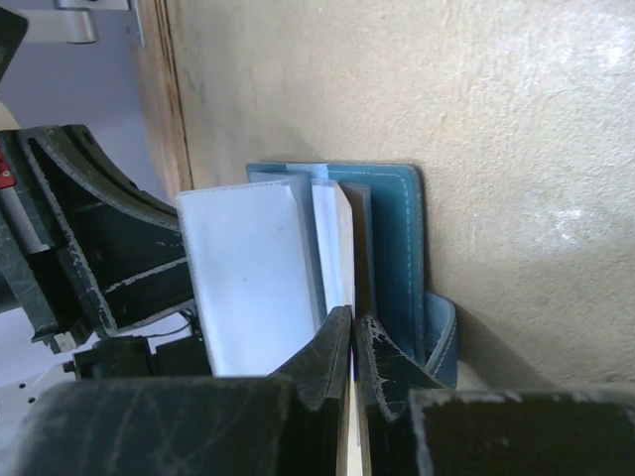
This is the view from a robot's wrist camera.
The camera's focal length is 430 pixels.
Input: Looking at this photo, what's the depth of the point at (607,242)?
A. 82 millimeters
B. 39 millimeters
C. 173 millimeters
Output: A.
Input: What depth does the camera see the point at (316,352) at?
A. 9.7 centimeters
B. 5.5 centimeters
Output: A.
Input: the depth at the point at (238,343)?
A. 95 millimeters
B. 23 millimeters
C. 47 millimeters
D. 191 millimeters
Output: D.
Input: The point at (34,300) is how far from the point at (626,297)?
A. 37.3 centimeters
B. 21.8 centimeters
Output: B.
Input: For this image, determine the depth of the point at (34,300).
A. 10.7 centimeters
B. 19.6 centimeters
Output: B.
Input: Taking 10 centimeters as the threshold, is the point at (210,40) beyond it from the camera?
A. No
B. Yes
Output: B.
